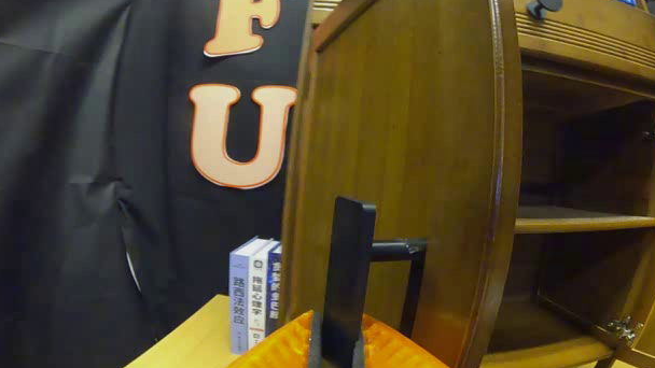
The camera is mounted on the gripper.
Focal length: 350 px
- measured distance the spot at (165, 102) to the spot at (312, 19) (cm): 74.1
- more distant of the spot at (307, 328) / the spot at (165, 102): spot at (165, 102)
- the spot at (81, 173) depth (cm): 75.8
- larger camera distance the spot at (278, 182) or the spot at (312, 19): spot at (278, 182)
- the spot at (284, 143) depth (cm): 85.6
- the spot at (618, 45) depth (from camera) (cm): 30.6
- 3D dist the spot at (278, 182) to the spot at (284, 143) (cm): 11.4
